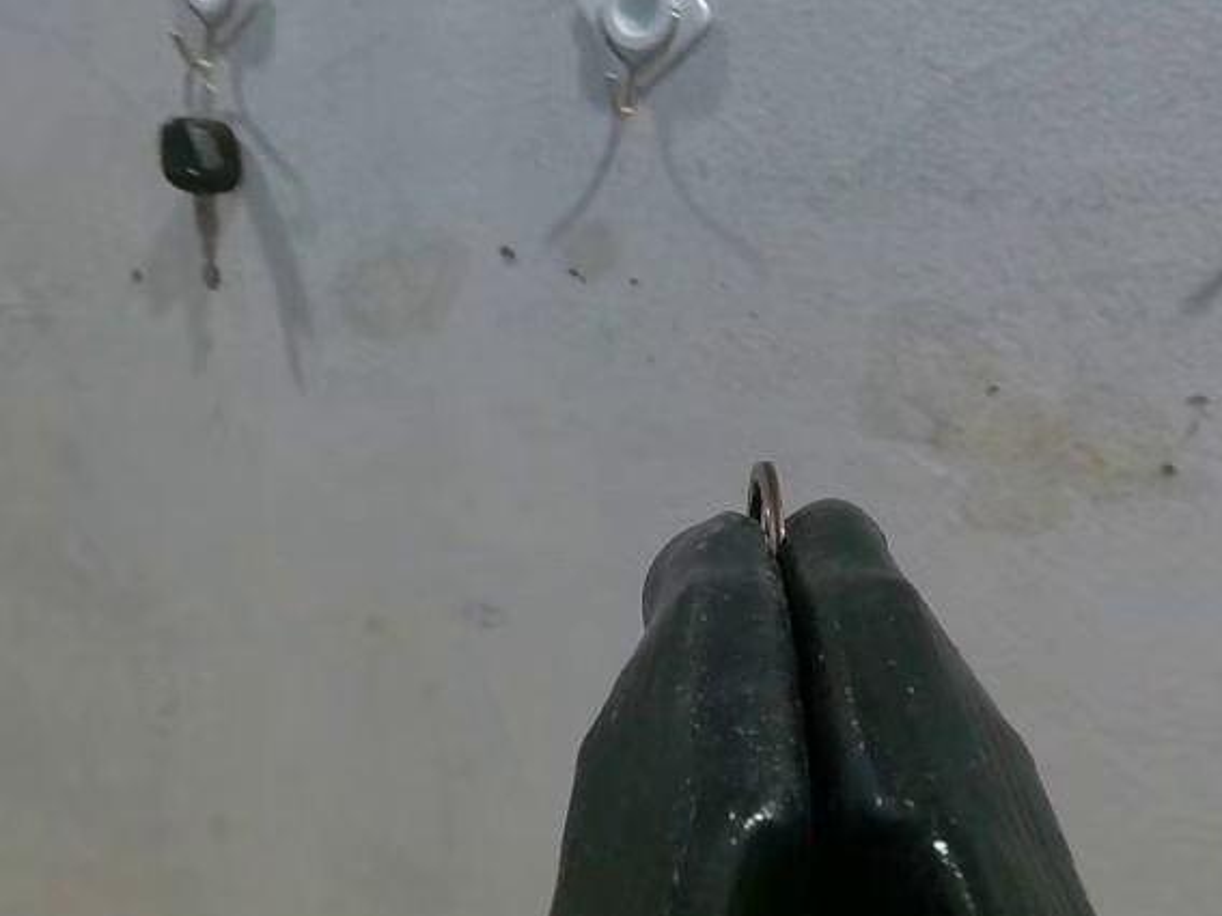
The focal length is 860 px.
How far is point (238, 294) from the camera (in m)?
0.469
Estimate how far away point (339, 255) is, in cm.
44.0
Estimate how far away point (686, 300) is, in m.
0.381
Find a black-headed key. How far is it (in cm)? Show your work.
Position in the image: (203, 164)
Edges: (202, 119), (202, 279)
Span in the image = 279 - 119 = 160 px
Physical span ≈ 8.7 cm
Depth = focal length × physical span / span in the image = 860 × 8.7 / 160 = 46.8 cm
